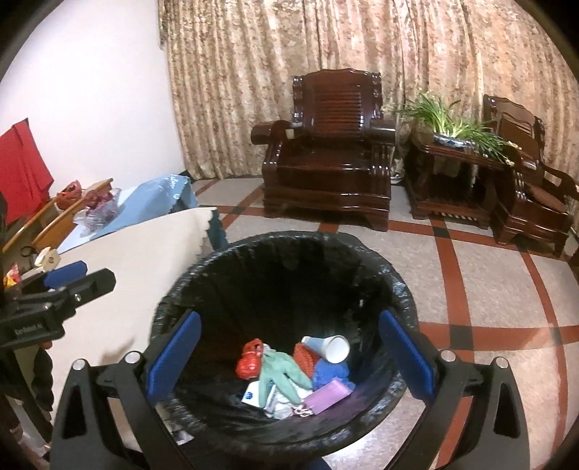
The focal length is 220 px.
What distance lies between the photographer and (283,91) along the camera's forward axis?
5.366 ft

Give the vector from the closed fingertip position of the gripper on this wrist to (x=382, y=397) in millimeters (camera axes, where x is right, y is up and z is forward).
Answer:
(84, -102, 27)

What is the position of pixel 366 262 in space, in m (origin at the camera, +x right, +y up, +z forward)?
(0.108, -0.022, 0.302)

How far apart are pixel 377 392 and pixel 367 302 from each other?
0.463ft

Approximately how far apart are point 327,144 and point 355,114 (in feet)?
1.11

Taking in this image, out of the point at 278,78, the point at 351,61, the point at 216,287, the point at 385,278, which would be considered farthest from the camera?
the point at 278,78

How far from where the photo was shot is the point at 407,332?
0.273ft

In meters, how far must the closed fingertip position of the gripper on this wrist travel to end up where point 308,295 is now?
0.27

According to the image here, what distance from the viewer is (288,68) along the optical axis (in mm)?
1468

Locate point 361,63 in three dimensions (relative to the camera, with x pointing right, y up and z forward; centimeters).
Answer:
(57.2, 146.9, 126.3)

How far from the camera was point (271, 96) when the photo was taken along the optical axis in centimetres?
173.5

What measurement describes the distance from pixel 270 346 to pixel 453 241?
4.014ft

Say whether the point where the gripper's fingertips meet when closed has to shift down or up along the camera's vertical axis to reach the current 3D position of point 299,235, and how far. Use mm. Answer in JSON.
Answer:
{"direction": "up", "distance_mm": 56}

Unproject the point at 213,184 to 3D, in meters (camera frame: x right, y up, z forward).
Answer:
(-0.840, 0.687, 2.275)

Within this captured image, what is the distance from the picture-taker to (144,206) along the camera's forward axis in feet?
2.40

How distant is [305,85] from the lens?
142.3 cm

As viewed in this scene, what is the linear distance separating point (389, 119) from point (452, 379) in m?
1.85

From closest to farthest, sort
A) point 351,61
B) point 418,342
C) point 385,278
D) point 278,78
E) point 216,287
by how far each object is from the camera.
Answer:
point 418,342, point 385,278, point 216,287, point 351,61, point 278,78

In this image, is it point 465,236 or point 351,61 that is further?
point 351,61

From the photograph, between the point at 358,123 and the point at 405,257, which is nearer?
the point at 405,257

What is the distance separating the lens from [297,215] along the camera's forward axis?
148.2 centimetres

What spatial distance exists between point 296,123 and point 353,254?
1566mm

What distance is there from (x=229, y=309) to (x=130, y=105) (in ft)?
7.92

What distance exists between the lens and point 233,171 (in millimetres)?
2332

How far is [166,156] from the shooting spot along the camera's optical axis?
2137 millimetres

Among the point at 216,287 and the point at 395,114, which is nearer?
the point at 216,287

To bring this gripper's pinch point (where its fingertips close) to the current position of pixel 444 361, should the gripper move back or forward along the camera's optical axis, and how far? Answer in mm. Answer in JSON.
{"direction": "back", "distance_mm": 70}
